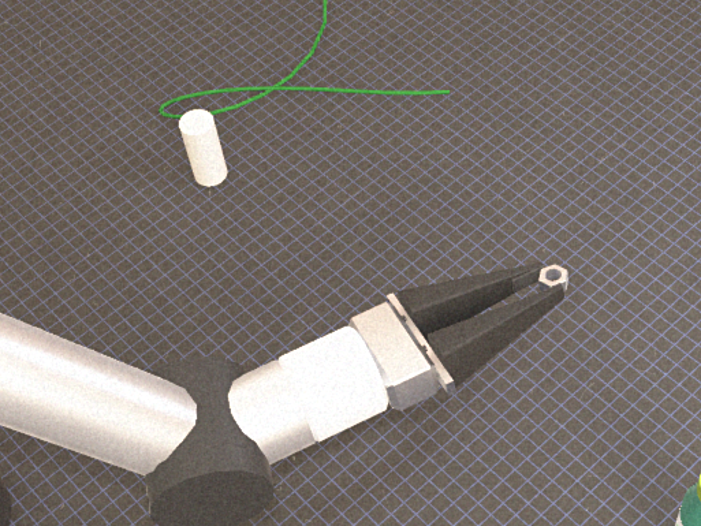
In terms of distance from the camera, does pixel [283, 392] exceed the cylinder at [202, 146]?
Answer:
No
What's the range from the camera to pixel [286, 454]? Reply in plain English.
Answer:
The depth of pixel [286, 454] is 32.8 in.
Out of pixel [526, 222] and pixel [335, 402], which is closer in? Reply in plain English.
Answer:
Of pixel [335, 402] and pixel [526, 222], the one nearer the lens is pixel [335, 402].
depth check: pixel [562, 293] beyond pixel [448, 93]?
Answer:
No
how far pixel [448, 93] from the cylinder at [202, 146]
Reply in plain English.
Answer:
Taking depth into account, pixel [448, 93] and the cylinder at [202, 146] are 9.6 in apart.
Depth of pixel [228, 422] from the viewer? Reply in plain English.
Answer:
Pixel [228, 422] appears at a camera distance of 31.8 in.
